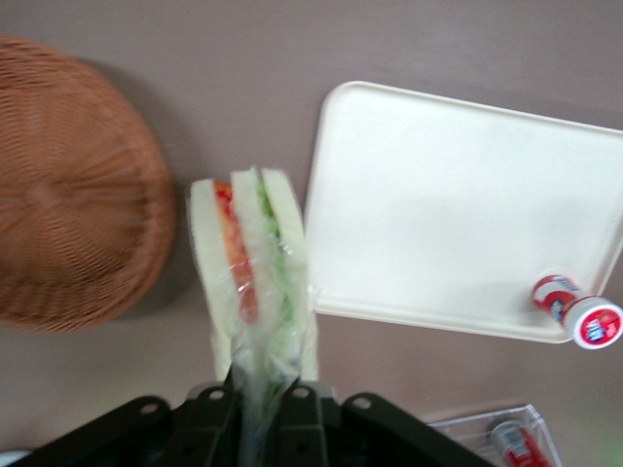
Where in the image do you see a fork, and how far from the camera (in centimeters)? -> The camera can't see the fork from here.
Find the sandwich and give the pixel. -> (251,268)
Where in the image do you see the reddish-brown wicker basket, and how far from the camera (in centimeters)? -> (73,190), 41 centimetres
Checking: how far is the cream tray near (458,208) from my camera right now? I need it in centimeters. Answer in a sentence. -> It's roughly 44 centimetres from the lens.
